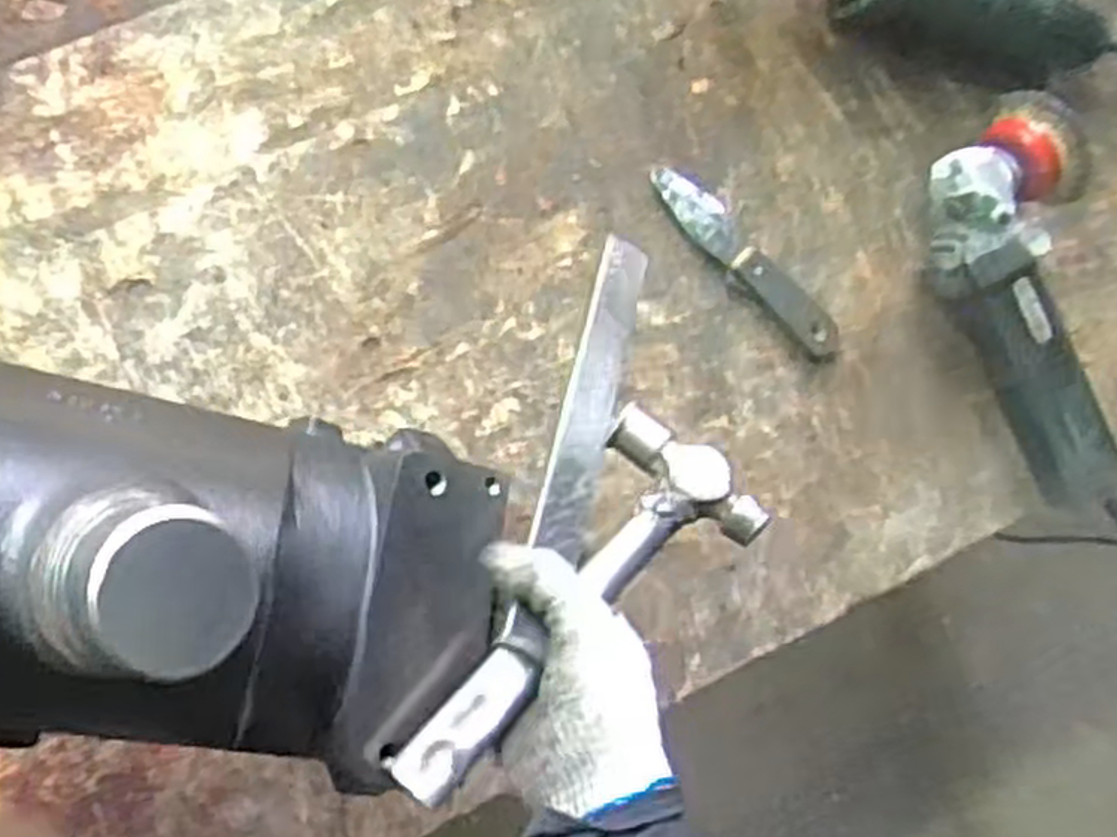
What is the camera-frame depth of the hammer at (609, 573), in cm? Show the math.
Edge pixels: (673, 432), (423, 806)
Physical span parallel to the image plane ~ 21.7 cm
Span in pixels = sqrt((673 - 423)**2 + (806 - 432)**2) = 450 px
Focal length ~ 1090 px
Distance = focal length * physical span / span in pixels = 1090 * 21.7 / 450 = 52.6 cm
